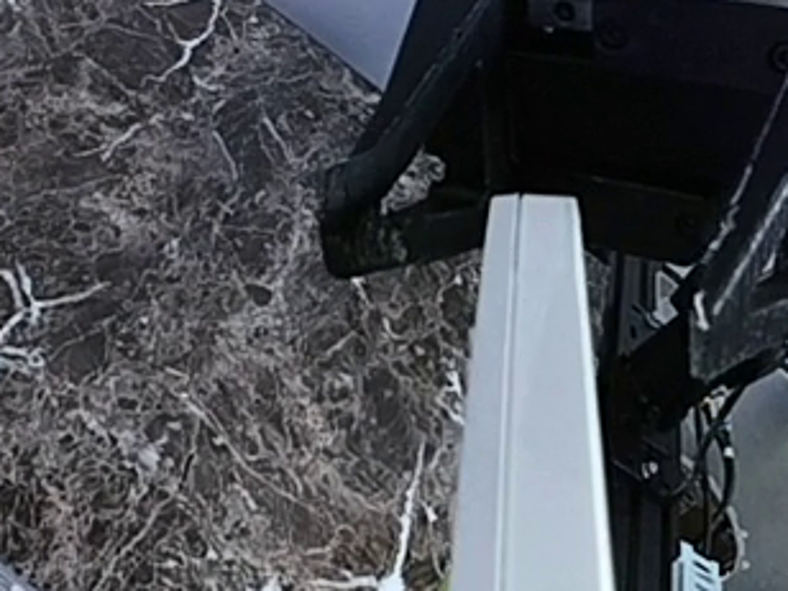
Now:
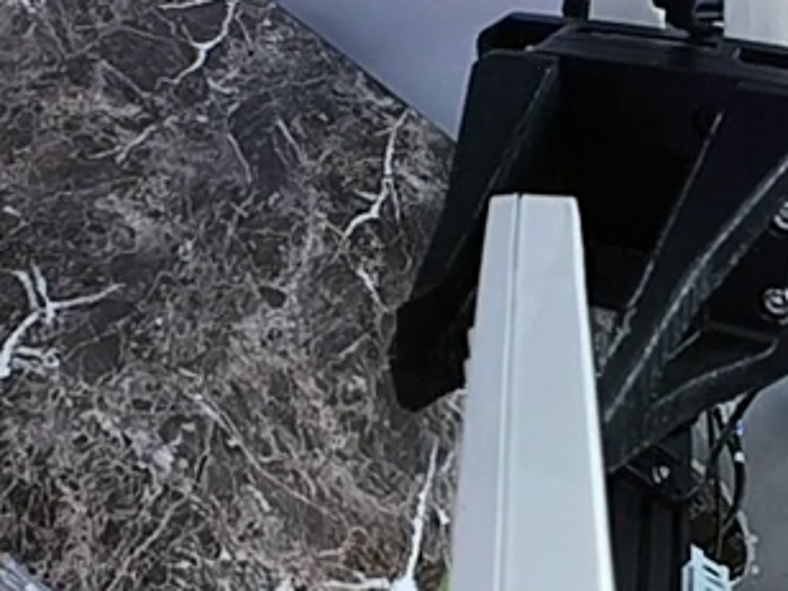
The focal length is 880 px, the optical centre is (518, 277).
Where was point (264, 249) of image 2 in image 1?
[250, 247]
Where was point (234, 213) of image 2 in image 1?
[219, 211]
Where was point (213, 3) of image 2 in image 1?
[199, 0]
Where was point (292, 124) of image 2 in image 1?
[279, 121]
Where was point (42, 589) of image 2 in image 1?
[28, 590]
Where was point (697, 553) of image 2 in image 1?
[686, 549]
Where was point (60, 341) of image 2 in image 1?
[45, 340]
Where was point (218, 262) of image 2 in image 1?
[204, 260]
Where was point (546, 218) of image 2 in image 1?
moved
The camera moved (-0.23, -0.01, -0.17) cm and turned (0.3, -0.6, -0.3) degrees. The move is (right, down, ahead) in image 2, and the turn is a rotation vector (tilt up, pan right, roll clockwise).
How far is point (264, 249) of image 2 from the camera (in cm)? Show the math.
Match in image 1: (250, 247)
Lens distortion: too large to triangulate
Estimated depth ≈ 49.8 cm
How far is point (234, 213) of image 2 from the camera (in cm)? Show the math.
Match in image 1: (219, 211)
Lens distortion: too large to triangulate
Estimated depth ≈ 50.0 cm
